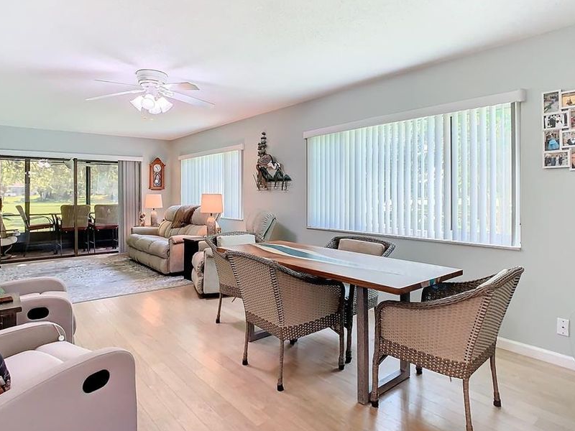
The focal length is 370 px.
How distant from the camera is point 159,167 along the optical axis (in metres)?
7.95

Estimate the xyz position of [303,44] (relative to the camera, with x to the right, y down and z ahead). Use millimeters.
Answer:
(127, -1344, 2842)

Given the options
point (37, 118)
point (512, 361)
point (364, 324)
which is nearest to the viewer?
point (364, 324)

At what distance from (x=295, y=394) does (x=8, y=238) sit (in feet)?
21.3

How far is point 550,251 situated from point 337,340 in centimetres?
176

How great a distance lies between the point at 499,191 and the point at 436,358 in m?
1.68

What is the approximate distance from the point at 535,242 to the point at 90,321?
12.8 feet

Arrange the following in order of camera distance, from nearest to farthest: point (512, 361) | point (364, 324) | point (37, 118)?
point (364, 324) → point (512, 361) → point (37, 118)

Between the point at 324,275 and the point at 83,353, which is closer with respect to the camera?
the point at 83,353

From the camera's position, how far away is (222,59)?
10.4ft

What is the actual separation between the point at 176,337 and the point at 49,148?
213 inches

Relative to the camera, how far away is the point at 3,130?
20.6ft

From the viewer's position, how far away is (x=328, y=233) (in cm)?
446

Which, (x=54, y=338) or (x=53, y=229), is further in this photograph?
(x=53, y=229)

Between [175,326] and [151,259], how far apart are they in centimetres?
263

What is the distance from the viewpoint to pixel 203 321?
3581 mm

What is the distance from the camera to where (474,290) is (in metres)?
1.75

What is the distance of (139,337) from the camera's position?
319cm

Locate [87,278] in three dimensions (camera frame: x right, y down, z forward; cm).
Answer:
(-285, 89, 534)

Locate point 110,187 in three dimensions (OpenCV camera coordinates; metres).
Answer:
(-3.61, -0.57, 7.54)

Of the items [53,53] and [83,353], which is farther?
[53,53]

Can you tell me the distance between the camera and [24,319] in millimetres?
2313

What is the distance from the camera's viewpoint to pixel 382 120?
3726 mm
